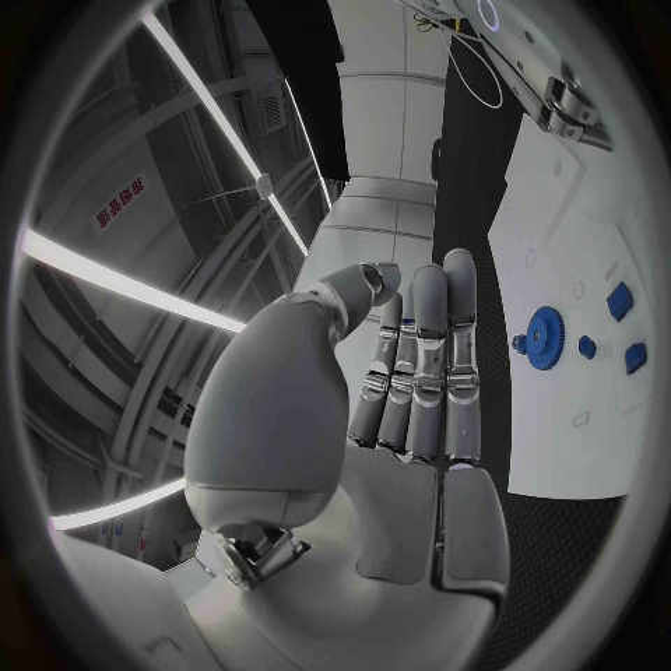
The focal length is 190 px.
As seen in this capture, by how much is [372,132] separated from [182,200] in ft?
7.810

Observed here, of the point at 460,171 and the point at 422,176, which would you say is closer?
the point at 460,171

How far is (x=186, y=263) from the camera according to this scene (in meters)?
1.702

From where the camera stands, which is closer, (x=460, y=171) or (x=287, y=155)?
(x=460, y=171)

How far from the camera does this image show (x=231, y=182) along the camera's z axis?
218.0cm

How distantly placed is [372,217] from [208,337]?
7.508ft

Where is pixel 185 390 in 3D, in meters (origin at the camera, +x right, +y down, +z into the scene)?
(-1.837, 0.526, 1.809)

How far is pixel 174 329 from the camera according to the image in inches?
55.90

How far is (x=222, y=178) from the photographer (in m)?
2.078

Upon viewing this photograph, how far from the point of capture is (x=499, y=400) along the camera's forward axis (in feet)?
0.749

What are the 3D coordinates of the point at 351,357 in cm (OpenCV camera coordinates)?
(8.3, 10.5, 118.3)

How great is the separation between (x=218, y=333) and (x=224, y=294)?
40.4 cm

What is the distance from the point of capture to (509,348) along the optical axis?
21.8cm

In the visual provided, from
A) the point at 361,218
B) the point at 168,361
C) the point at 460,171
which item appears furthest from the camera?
the point at 361,218

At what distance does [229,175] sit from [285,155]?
1631mm

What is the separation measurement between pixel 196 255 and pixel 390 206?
249.9 cm

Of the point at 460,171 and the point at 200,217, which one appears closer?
the point at 460,171

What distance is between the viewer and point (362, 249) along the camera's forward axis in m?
1.871

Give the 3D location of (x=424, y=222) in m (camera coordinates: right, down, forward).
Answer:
(0.997, -1.053, 1.932)

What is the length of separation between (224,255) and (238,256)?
18.8cm

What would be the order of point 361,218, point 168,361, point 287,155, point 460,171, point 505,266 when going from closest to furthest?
1. point 505,266
2. point 460,171
3. point 168,361
4. point 361,218
5. point 287,155

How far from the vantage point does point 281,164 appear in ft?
10.541

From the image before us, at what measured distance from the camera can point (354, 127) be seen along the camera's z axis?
1.561 meters
